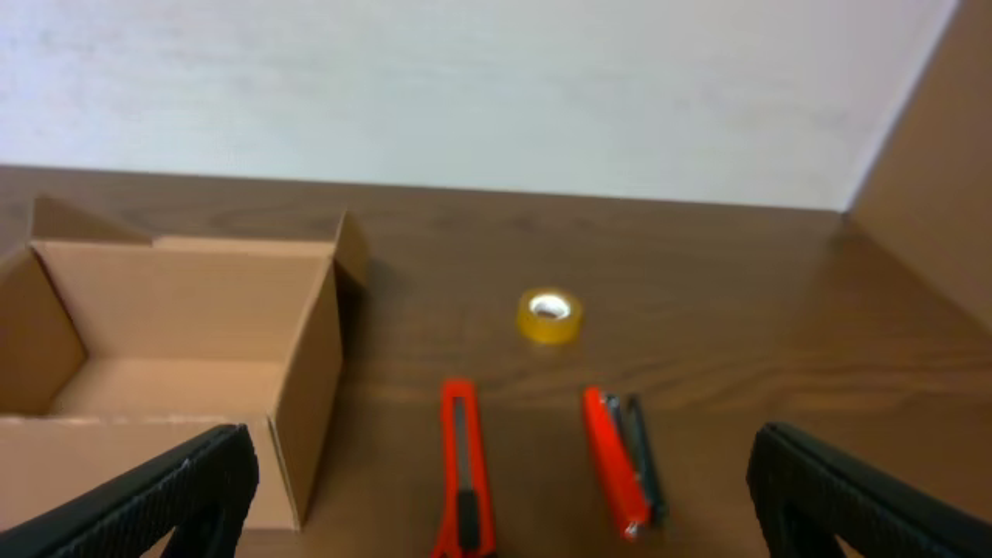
Question: Between the box near [171, 334] and the image centre, which has the smaller pixel x-coordinate, the centre or the object?
Answer: the object

Question: In the camera image, which side of the yellow tape roll, right or left, is the one nearer the gripper?
Answer: left

